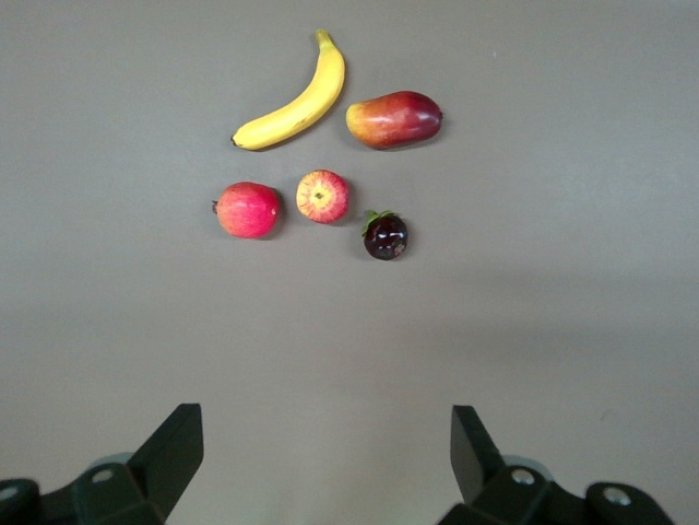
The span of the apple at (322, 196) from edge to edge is 6.6 cm.
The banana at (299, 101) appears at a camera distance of 55.4 cm.
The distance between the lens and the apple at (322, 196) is 53.4 cm.
